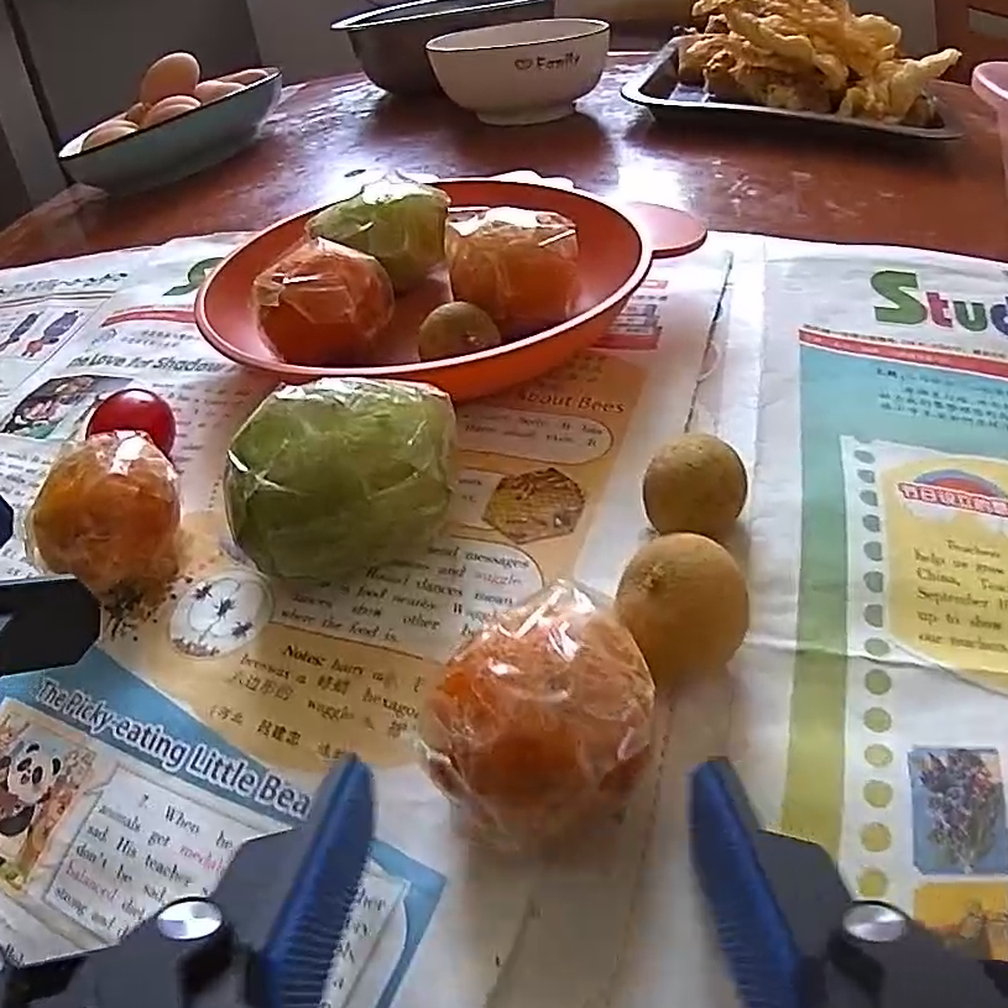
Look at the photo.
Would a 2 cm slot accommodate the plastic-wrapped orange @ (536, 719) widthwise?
no

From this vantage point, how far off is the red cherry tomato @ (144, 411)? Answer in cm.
20 cm

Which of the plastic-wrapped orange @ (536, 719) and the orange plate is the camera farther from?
the orange plate

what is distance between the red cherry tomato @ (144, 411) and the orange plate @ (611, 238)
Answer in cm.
16 cm

